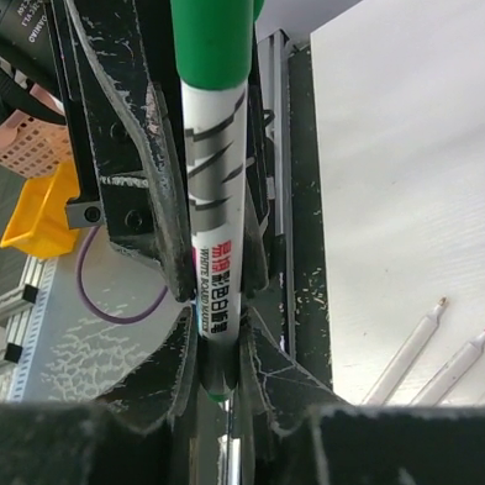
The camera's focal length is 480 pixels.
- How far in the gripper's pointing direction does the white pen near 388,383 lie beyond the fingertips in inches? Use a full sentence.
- The forward offset of the white pen near 388,383 from the gripper's fingertips along the tool axis is 3.1 inches.
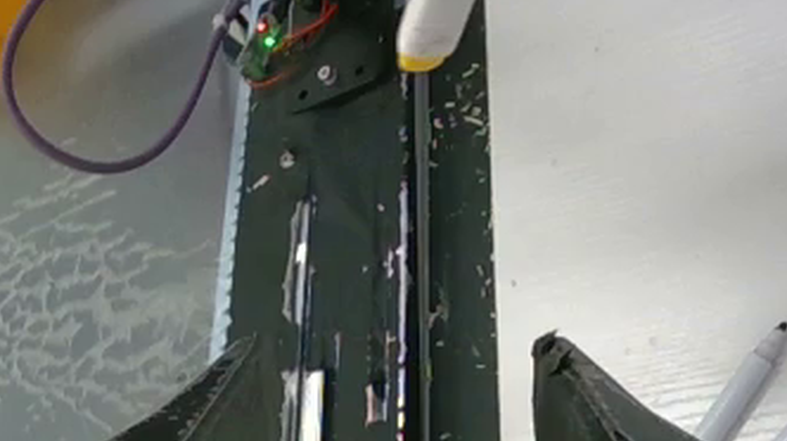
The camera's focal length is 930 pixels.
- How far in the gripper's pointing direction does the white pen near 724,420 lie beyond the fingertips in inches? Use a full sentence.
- The forward offset of the white pen near 724,420 from the gripper's fingertips along the tool axis is 3.0 inches.
